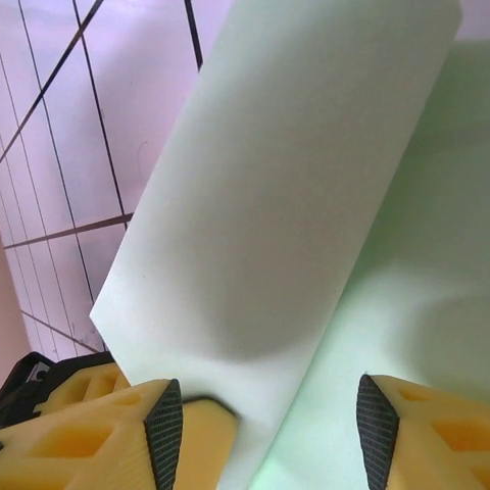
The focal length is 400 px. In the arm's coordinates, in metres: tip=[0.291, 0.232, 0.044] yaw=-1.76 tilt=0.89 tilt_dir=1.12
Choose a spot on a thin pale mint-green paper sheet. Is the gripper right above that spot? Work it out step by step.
Thin pale mint-green paper sheet: at (463, 300)
Spot straight below the gripper: (357, 351)
Gap right in the picture ≈ 0.027 m
Gap up in the picture ≈ 0.024 m
Picture right, in the arm's axes = (cos(yaw), sin(yaw)) = (cos(-1.76), sin(-1.76)) = (-0.188, -0.982)
Picture up, in the arm's axes = (-sin(yaw), cos(yaw)) = (0.982, -0.188)
Move = gap right × picture right + gap up × picture up = 0.027 × (-0.188, -0.982) + 0.024 × (0.982, -0.188) = (0.018, -0.031) m
New position = tip + move = (0.291, 0.232) + (0.018, -0.031) = (0.309, 0.201) m
Distance to move = √(0.018² + (-0.031)²) = 0.036 m
Lined up (within 0.02 m)? 0.036 ≥ 0.02, so no
